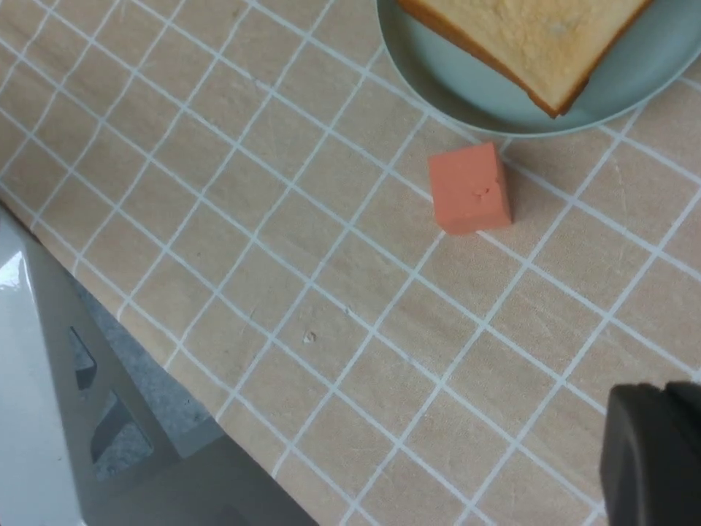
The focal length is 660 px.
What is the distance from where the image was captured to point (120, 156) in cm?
45.1

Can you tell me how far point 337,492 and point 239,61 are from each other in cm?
26.9

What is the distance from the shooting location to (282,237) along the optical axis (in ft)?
1.300

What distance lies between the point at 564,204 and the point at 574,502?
0.149 m

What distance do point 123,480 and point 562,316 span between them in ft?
1.322

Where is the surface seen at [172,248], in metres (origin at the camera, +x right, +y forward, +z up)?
(-0.111, 0.425, 0.009)

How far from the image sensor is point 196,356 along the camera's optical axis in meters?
0.406

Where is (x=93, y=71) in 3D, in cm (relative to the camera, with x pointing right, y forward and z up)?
(-17.6, 47.2, 13.2)

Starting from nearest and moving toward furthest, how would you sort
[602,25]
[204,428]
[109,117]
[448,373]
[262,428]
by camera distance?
1. [602,25]
2. [448,373]
3. [262,428]
4. [109,117]
5. [204,428]

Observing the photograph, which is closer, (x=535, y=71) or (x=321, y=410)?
(x=535, y=71)

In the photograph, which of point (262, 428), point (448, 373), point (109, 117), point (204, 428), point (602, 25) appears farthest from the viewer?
point (204, 428)

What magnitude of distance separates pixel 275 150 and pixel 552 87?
17.1 cm

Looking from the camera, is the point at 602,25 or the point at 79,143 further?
the point at 79,143

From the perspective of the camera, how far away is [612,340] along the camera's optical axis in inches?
12.60

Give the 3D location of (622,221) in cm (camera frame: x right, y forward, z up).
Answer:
(13.7, 32.7, 2.1)

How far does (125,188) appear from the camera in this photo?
445mm

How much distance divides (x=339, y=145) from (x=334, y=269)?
0.241ft

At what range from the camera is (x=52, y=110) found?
480 mm

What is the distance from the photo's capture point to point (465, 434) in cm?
33.9

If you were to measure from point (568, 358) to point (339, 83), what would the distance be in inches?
8.15

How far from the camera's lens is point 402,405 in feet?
1.161

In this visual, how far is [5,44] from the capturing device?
0.508 meters
